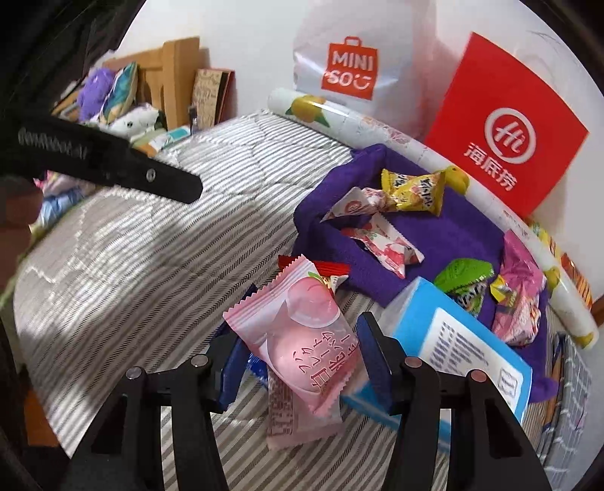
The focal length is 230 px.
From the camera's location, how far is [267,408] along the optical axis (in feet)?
0.425

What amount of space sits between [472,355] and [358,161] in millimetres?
223

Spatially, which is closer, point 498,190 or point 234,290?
point 234,290

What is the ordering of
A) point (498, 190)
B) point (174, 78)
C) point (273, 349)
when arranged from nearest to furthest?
point (273, 349)
point (498, 190)
point (174, 78)

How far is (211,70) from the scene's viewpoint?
0.491 m

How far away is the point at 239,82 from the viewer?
0.527m

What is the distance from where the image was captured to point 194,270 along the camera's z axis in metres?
0.178

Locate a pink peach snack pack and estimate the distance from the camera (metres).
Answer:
(298, 324), 0.107 metres

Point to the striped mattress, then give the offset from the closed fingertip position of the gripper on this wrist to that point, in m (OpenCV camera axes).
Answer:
(132, 264), offset (-0.157, -0.030, 0.036)

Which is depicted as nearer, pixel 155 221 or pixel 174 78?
pixel 155 221

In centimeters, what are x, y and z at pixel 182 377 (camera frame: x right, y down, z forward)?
(-4.2, 4.0, 6.2)

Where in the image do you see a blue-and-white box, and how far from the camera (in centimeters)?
(453, 340), 11.7 centimeters

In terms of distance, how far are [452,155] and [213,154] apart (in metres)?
0.355

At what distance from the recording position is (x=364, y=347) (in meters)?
0.098

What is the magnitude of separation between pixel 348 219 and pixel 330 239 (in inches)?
1.29

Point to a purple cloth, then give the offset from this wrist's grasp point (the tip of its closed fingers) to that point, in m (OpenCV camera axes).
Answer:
(453, 234), offset (0.193, -0.066, 0.134)

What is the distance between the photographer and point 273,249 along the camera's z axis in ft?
0.672

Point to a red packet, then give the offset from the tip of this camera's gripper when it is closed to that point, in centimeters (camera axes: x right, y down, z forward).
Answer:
[334, 267], offset (2.0, -2.8, 4.4)

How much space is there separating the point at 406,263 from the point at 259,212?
15.1 cm

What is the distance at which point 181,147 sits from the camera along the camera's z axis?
0.274m

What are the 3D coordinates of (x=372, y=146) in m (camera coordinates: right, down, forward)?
(0.093, -0.156, 0.293)

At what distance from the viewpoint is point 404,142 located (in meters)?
0.275
